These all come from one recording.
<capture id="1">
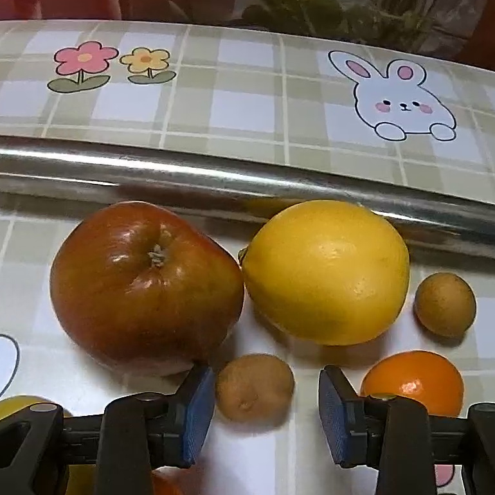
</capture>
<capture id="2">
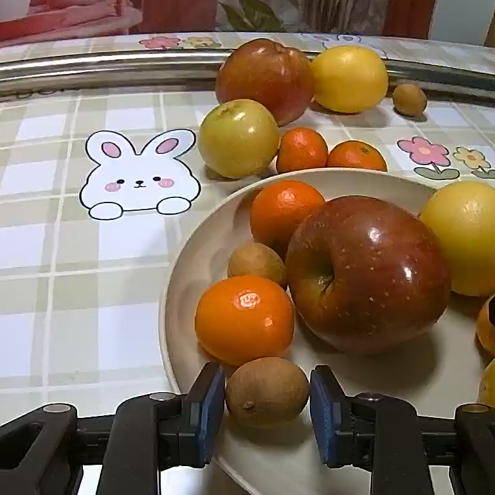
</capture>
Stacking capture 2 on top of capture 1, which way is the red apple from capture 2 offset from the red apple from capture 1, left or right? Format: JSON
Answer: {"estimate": "right"}
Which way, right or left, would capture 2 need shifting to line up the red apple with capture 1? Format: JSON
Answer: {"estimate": "left"}
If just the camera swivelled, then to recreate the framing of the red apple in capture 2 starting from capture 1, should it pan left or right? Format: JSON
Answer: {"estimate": "left"}
